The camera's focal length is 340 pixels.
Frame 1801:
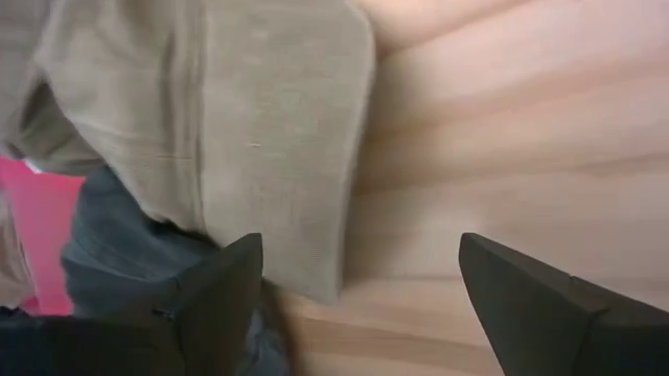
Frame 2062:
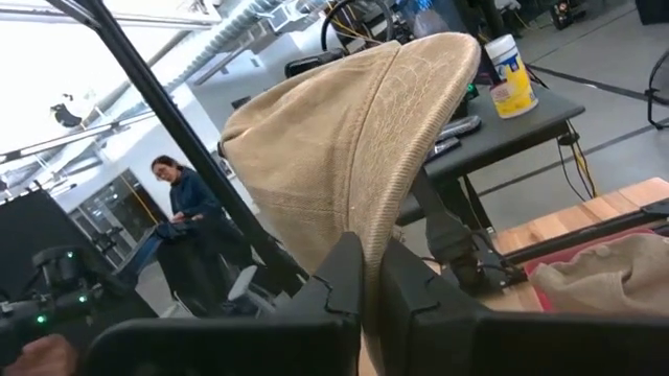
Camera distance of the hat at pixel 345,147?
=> 4.7 inches
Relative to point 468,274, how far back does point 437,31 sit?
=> 13.1 inches
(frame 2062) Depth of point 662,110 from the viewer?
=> 95.1 inches
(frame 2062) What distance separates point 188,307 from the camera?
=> 80.8 inches
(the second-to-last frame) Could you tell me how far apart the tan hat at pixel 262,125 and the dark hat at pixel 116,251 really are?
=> 4.4 inches
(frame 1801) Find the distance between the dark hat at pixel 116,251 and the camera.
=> 6.7 inches
